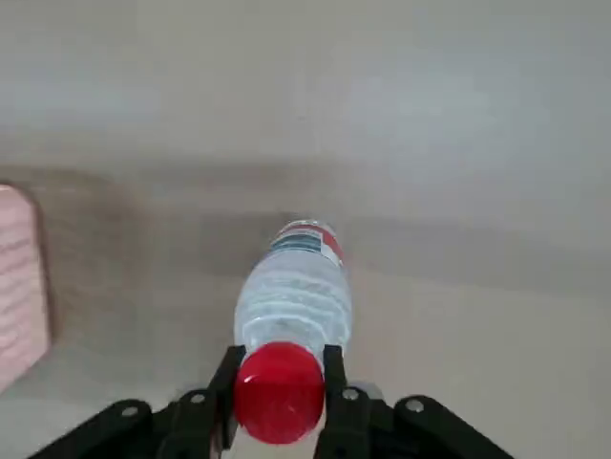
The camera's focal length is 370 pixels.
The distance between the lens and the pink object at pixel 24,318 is forty-one centimetres.
